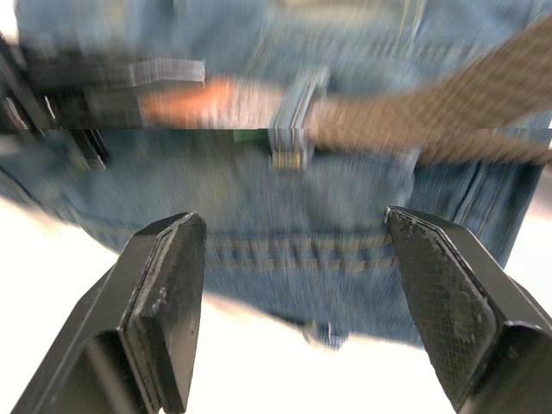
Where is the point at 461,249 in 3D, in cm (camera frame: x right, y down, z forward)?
(4.0, 1.0, 6.9)

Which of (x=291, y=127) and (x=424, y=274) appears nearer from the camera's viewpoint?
(x=424, y=274)

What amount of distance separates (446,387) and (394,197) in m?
0.061

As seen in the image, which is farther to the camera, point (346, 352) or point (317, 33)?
point (317, 33)

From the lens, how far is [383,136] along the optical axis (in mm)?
112

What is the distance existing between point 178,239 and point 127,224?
0.122 meters

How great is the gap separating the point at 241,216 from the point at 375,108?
0.066m

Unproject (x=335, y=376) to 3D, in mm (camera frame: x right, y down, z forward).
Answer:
(24, 65, 124)

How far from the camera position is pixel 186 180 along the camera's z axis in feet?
0.540

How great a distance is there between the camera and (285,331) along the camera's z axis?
13.3cm

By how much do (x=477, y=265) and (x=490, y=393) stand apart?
0.024m

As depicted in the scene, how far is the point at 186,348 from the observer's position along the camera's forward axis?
0.072 meters

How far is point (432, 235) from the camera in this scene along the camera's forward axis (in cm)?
7.6

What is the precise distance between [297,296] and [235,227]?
38 mm

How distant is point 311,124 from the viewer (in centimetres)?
13.7

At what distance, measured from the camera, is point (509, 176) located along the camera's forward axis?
114 mm

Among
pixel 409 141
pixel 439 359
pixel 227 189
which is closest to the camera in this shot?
pixel 439 359

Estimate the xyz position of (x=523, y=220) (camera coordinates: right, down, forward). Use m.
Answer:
(0.086, 0.007, 0.113)

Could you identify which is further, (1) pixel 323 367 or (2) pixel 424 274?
(1) pixel 323 367

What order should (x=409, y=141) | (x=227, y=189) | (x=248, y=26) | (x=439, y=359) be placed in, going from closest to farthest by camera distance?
(x=439, y=359), (x=409, y=141), (x=227, y=189), (x=248, y=26)

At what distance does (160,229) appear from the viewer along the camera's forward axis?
0.259 ft

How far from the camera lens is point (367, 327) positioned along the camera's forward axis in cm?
12.0

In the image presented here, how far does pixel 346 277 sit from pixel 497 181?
0.062m
